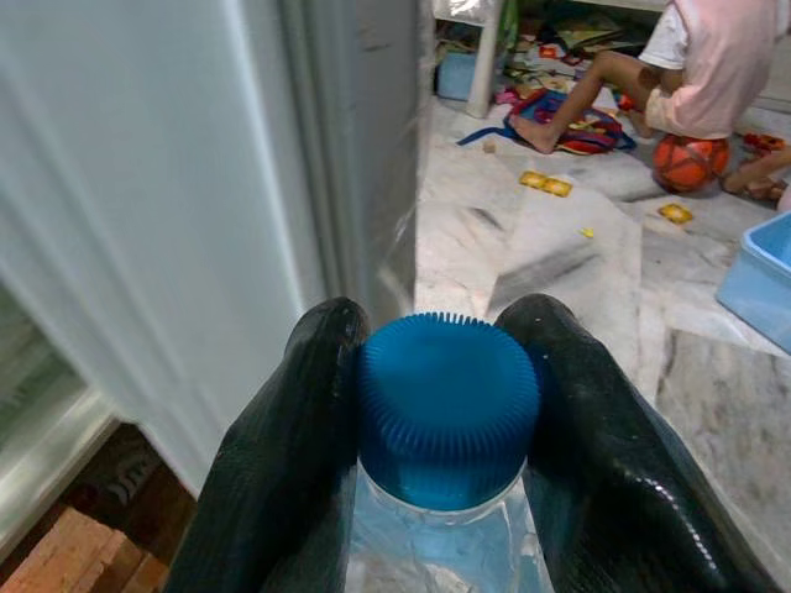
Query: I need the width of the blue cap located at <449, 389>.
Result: 2.6 centimeters
